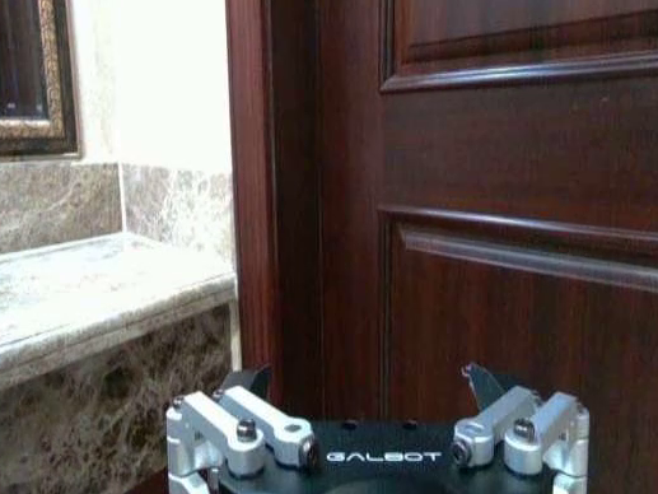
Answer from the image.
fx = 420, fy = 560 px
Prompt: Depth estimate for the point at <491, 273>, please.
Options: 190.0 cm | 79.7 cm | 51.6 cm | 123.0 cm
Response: 51.6 cm

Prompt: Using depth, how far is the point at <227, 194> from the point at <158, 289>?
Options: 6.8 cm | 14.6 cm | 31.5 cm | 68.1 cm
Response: 14.6 cm

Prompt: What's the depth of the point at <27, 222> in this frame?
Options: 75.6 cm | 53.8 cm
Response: 75.6 cm

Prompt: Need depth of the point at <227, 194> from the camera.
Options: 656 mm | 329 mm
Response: 656 mm

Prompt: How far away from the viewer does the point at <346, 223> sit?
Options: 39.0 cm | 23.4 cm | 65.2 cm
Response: 65.2 cm

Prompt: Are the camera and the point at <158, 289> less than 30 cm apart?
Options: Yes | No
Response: No

